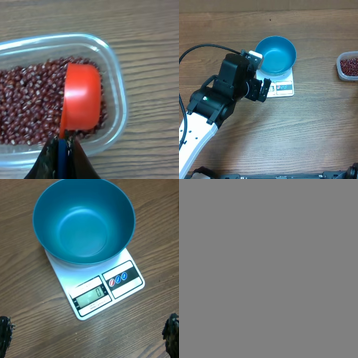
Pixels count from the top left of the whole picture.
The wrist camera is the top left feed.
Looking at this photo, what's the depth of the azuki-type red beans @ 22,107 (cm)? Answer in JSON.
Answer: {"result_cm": 16.2}
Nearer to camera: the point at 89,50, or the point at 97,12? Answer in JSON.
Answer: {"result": "point at 89,50"}
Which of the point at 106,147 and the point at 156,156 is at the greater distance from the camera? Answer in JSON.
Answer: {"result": "point at 156,156"}
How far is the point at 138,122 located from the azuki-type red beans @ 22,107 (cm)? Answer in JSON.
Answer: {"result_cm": 14.9}
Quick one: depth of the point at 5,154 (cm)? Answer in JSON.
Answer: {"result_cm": 14.2}
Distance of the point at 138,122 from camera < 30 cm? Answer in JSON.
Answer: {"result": true}
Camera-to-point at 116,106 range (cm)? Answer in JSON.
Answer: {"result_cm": 15.2}
